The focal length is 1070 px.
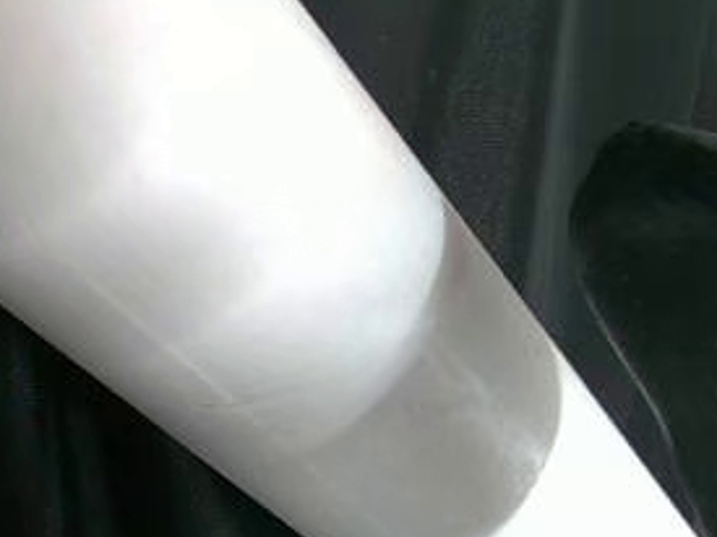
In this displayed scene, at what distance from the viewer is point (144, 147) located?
70mm

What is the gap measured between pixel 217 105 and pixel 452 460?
44 mm

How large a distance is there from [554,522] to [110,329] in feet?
0.18

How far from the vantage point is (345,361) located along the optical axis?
90mm

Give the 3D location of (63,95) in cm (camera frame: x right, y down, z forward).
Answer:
(-1.9, -1.1, 6.6)

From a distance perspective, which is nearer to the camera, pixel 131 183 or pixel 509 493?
pixel 131 183

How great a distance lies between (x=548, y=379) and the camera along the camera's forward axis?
0.11 meters

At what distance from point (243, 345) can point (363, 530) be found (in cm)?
2.9

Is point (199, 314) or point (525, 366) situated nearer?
point (199, 314)

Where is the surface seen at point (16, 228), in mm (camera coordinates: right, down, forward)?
(-23, -3, 71)

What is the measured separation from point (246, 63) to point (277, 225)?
13mm

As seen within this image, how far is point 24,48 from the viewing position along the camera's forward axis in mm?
63

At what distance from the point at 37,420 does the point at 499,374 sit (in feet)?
0.14

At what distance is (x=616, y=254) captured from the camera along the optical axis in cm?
9.1

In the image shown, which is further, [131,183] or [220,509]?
[220,509]

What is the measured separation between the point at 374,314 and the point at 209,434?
1.8 cm

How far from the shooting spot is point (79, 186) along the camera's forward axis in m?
0.07

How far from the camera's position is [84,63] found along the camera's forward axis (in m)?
0.07

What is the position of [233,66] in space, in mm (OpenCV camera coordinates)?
(-9, -14, 74)

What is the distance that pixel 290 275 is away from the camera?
83 mm

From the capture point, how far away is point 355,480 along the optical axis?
100mm
